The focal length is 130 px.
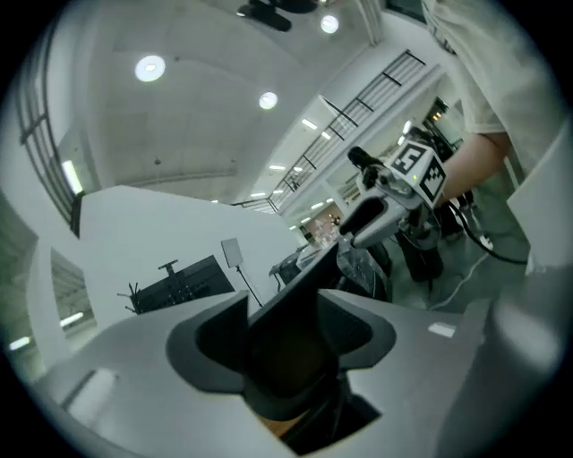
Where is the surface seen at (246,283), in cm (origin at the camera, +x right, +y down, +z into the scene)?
(-57.2, 83.6, 182.5)

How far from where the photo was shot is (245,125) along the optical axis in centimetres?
454.3

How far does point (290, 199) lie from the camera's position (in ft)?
17.283

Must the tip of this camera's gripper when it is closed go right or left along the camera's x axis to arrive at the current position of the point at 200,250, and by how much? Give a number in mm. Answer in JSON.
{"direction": "left", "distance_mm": 1253}

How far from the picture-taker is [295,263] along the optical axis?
1.715 meters

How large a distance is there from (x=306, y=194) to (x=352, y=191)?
4.099 meters

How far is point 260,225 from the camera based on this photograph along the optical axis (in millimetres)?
2915

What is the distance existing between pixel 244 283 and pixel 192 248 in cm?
91.5

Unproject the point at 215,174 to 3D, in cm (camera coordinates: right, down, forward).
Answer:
(-338.9, -244.3, 580.7)

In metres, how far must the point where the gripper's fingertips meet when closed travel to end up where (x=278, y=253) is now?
2.666

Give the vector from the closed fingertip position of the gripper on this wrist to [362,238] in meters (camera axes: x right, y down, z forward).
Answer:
(0.108, -0.034, 0.078)

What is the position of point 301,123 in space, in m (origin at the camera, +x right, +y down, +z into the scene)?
(0.721, -4.846, 5.484)

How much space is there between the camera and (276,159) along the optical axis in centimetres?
694.5

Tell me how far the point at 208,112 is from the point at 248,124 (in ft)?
5.539

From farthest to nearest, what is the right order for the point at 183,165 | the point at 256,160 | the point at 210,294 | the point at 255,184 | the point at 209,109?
the point at 255,184
the point at 256,160
the point at 183,165
the point at 209,109
the point at 210,294

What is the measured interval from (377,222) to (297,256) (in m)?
1.747

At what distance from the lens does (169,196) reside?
75.18 inches

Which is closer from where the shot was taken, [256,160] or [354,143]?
[354,143]

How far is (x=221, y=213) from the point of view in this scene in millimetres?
2447

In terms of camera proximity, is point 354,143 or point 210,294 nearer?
point 210,294

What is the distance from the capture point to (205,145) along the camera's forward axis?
4305 millimetres

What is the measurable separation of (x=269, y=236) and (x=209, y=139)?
4.556m

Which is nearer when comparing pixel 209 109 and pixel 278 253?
pixel 278 253

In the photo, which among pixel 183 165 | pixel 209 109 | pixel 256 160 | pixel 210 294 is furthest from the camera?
pixel 256 160

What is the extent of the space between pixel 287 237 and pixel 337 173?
2972 millimetres

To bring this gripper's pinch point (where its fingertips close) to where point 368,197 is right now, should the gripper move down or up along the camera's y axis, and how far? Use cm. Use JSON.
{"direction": "up", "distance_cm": 10.8}

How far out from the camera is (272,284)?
2.100 m
